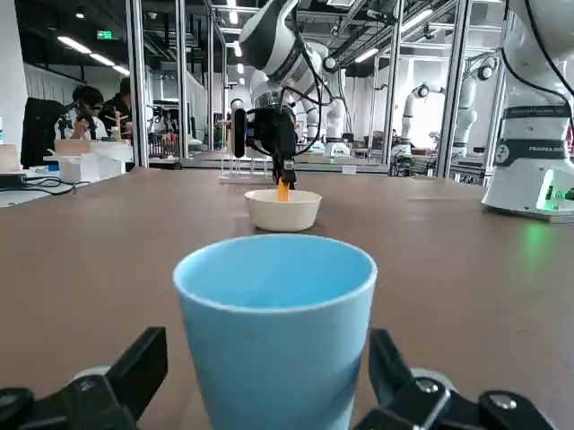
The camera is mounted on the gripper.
How far into the scene is the spot at column 425, row 351, counting from the camera?
23.1 cm
Tell me how far into the scene the cup at column 274, row 331 sits, measured from the camera.
10.5 cm
What distance separates the spot at column 144, row 159 from the camera?
127.4 cm
